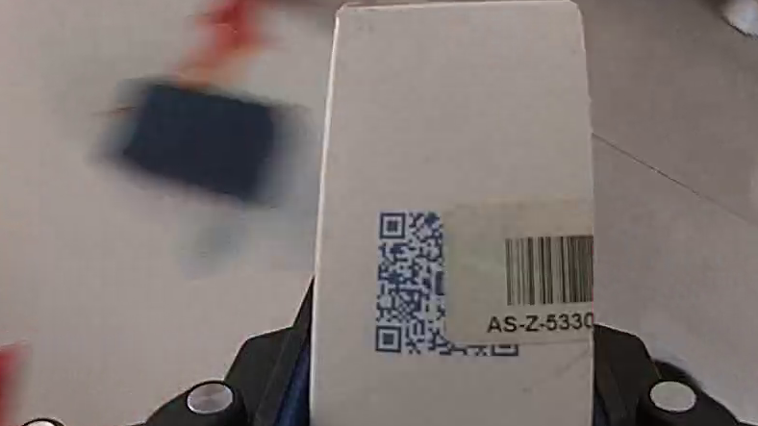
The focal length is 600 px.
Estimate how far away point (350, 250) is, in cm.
8.7
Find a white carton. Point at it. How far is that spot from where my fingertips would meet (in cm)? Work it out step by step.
Where the fingertips would meet: at (440, 307), depth ≈ 13.1 cm
White carton: at (455, 241), depth ≈ 8.4 cm
Forward = object depth - fingertip depth = 8.4 - 13.1 = -4.7 cm
Right of the fingertips ≈ 0.2 cm
Down from the fingertips ≈ -2.2 cm
Total distance = √(forward² + right² + down²) = √((-4.7)² + 0.2² + (-2.2)²) = 5.2 cm
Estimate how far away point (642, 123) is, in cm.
116.3
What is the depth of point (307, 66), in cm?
33.1
